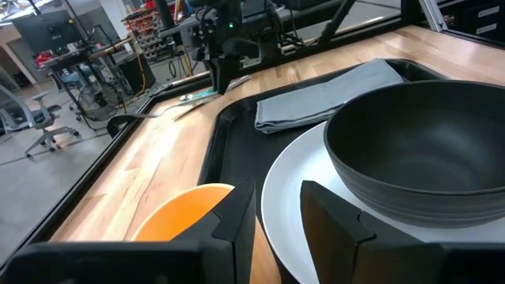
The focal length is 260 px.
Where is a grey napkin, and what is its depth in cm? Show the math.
Pixel: (304, 106)
Opposite edges: (255, 124), (396, 72)
Size in the image = √((396 - 255)² + (124 - 72)²) = 150 px
Actual size ≈ 24.8 cm
Depth = focal length × actual size / size in the image = 260 × 24.8 / 150 = 43.0 cm
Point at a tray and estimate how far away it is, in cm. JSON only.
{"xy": [245, 150], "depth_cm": 38.7}
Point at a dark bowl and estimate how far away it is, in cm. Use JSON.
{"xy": [414, 135], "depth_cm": 26.2}
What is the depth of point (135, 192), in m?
0.39
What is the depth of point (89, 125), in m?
3.47
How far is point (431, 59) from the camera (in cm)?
45.5
